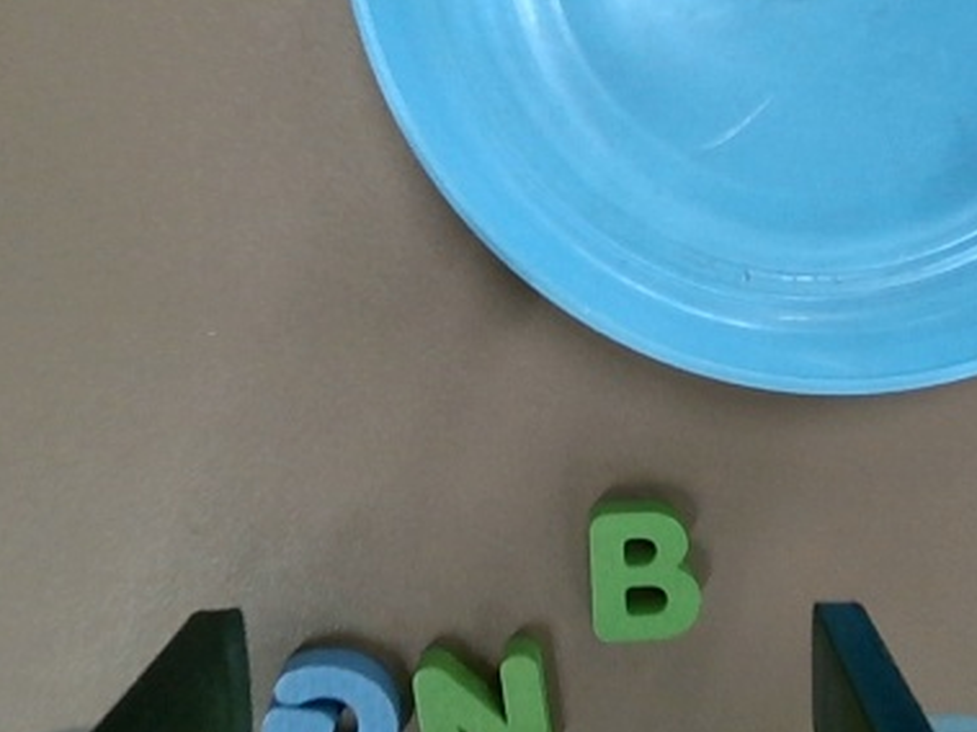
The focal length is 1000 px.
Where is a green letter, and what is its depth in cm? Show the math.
Position in the image: (645, 588)
Edge pixels: (590, 573), (685, 568)
Apparent size = sqrt((685 - 590)^2 + (573 - 568)^2) = 95 px
True size ≈ 2.2 cm
Distance = focal length * true size / apparent size = 1000 * 2.2 / 95 = 23.2 cm
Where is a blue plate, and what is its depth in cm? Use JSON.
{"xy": [839, 3], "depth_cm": 21.3}
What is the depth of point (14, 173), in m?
0.218
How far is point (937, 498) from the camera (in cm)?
23.4
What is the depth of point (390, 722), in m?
0.230
